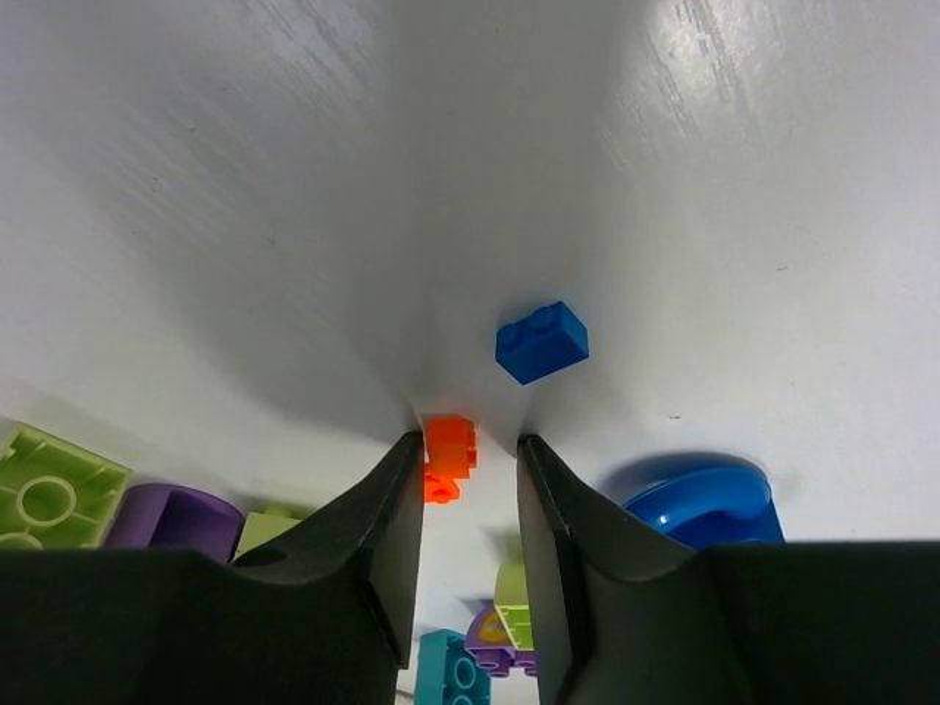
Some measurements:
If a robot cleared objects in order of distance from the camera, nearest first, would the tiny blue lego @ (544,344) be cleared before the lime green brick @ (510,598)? yes
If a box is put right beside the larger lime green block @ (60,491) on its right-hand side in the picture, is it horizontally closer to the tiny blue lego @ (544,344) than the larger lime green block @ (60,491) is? yes
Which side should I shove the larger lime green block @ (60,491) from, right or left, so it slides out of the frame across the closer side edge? right
